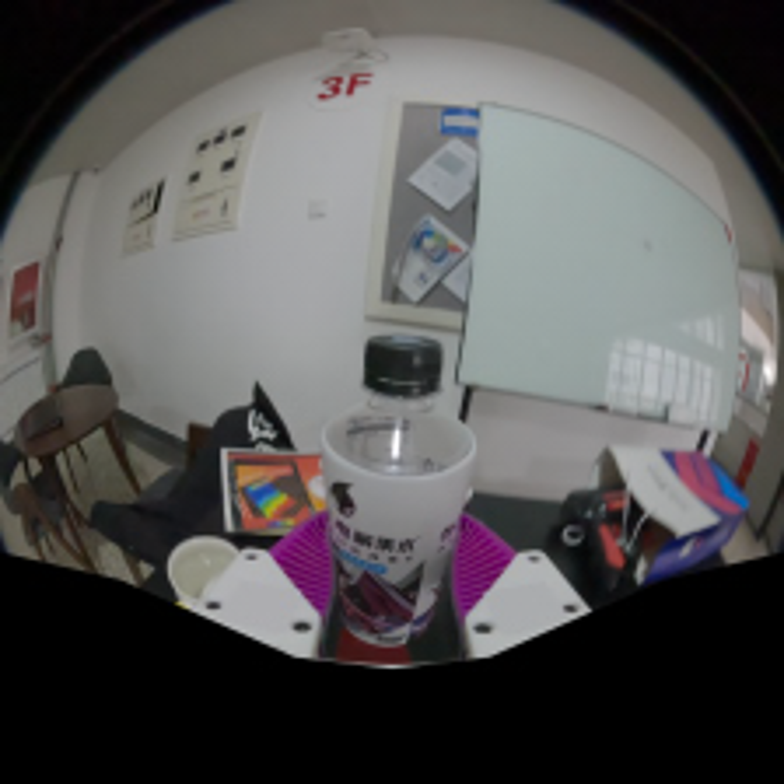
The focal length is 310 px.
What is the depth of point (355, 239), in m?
1.120
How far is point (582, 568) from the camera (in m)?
0.325
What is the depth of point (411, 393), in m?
0.100
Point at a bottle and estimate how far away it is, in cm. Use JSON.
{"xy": [397, 470], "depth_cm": 9.0}
